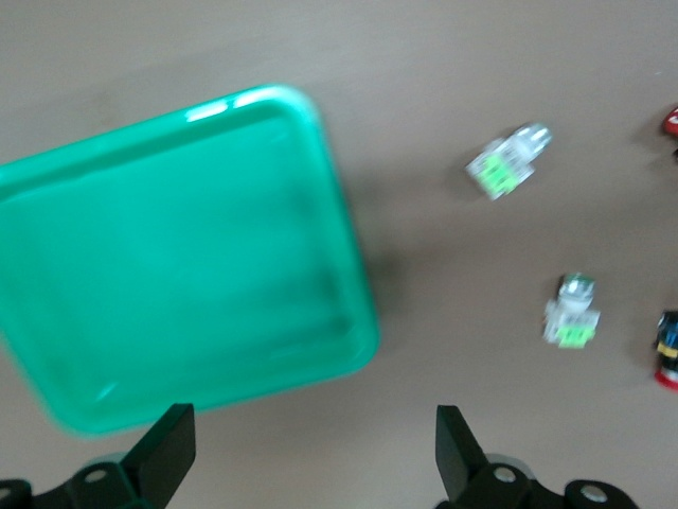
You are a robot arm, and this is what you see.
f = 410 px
tool-frame up/down offset to the green tray at (180,259): 1.7 inches up
left/right shift for the green button at (573,336): 9.5 inches right
the green tray at (180,259) left-right offset: 5.7 inches left
